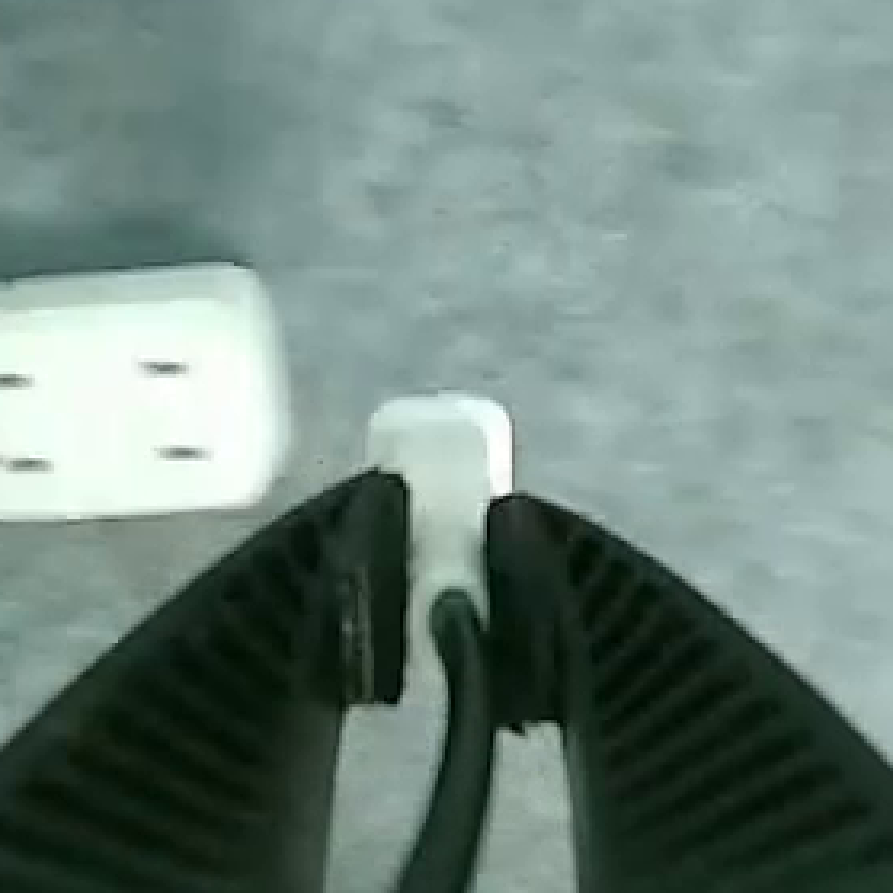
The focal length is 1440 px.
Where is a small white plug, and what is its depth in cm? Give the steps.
Location: (120, 388)
Edge pixels: (59, 276), (76, 515)
Apparent size = sqrt((76 - 59)^2 + (515 - 276)^2) = 240 px
True size: about 3.3 cm
Depth = focal length * true size / apparent size = 1440 * 3.3 / 240 = 19.8 cm
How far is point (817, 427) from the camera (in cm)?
21.6
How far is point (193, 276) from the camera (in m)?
0.20
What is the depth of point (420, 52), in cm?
20.2
